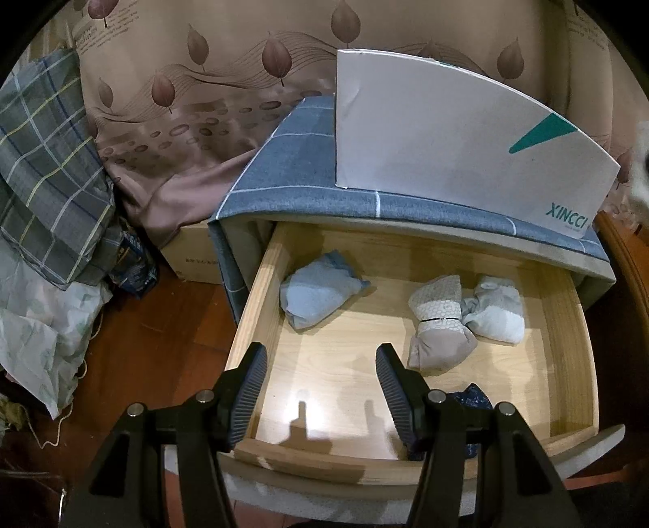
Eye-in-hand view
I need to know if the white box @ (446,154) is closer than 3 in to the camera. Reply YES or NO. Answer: NO
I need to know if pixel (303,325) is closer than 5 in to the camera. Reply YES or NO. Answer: NO
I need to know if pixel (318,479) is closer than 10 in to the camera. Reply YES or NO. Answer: YES
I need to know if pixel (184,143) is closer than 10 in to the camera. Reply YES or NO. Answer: NO
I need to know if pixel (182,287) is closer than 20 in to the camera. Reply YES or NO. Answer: NO
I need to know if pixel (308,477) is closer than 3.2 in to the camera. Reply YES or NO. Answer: NO
